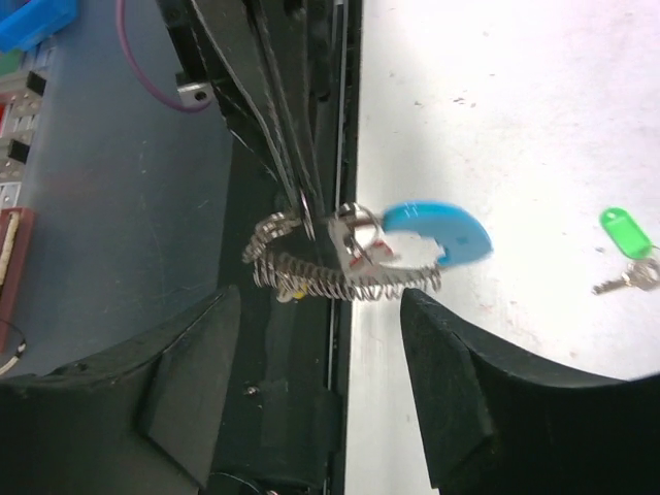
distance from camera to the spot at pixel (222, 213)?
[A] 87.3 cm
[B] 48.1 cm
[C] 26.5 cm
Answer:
[B]
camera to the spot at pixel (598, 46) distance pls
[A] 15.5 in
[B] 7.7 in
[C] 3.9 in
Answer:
[A]
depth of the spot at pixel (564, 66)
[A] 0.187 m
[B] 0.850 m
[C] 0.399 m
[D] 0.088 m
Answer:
[C]
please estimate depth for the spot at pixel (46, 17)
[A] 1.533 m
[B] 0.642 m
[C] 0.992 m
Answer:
[B]
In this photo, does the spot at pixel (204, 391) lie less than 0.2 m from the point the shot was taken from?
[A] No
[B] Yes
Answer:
[B]
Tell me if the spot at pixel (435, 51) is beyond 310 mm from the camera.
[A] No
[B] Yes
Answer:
[B]
